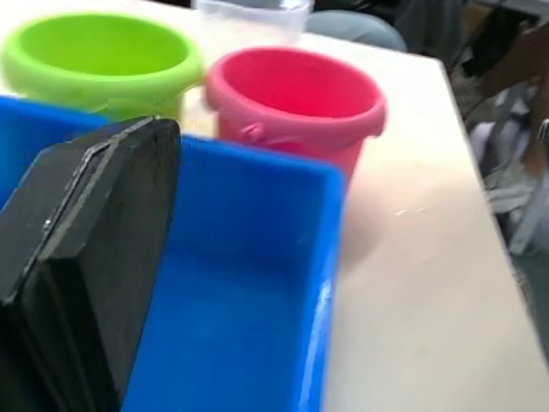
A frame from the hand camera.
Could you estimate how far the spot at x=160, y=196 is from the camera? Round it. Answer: Approximately 9 cm
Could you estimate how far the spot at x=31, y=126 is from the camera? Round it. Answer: Approximately 30 cm
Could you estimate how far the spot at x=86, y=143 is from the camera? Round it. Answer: Approximately 8 cm
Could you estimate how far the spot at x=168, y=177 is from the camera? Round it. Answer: Approximately 10 cm
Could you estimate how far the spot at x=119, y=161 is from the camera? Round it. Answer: Approximately 7 cm
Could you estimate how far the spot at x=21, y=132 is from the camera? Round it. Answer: Approximately 30 cm
